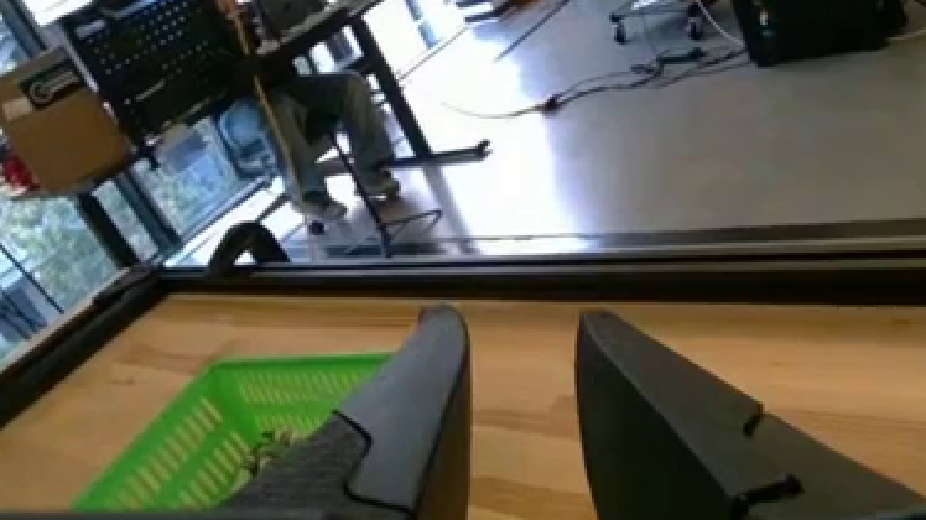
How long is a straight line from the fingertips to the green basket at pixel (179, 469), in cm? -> 36.8
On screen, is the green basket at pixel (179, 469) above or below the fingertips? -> below
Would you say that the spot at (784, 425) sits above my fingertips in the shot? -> no
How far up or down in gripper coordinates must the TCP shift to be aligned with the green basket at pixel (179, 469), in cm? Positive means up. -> -22.2
